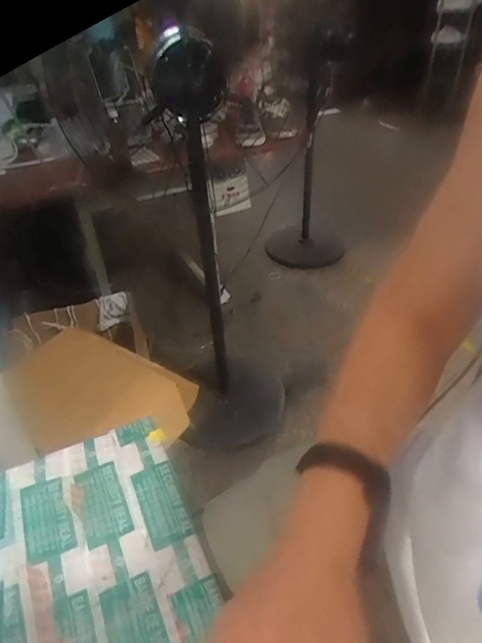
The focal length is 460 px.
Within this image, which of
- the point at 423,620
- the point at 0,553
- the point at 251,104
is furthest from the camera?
the point at 251,104

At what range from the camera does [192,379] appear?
162.0 centimetres

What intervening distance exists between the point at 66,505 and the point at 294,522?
0.345 metres

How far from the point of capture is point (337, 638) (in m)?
0.289

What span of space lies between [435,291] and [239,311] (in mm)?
1515

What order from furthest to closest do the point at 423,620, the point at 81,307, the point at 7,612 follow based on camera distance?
the point at 81,307
the point at 7,612
the point at 423,620

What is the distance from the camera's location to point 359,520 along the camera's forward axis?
1.107ft

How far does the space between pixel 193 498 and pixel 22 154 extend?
1.212m

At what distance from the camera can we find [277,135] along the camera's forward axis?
1.653 m

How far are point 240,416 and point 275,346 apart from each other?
378 millimetres

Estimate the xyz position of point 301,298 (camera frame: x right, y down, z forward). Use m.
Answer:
(0.268, -0.101, 2.030)

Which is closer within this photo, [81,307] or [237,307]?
[81,307]

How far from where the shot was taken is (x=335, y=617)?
0.296 metres

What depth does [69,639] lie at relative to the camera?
0.456 meters

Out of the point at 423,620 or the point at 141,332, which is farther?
the point at 141,332

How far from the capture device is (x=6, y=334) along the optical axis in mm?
1208

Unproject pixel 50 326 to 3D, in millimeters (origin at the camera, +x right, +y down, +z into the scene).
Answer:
(-544, 13, 1312)

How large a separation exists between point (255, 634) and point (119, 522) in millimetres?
305

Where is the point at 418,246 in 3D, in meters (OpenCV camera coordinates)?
(0.153, -0.064, 0.395)

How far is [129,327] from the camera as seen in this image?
1375 mm

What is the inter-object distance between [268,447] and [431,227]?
46.28 inches

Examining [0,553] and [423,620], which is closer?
[423,620]

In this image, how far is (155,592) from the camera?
0.486m
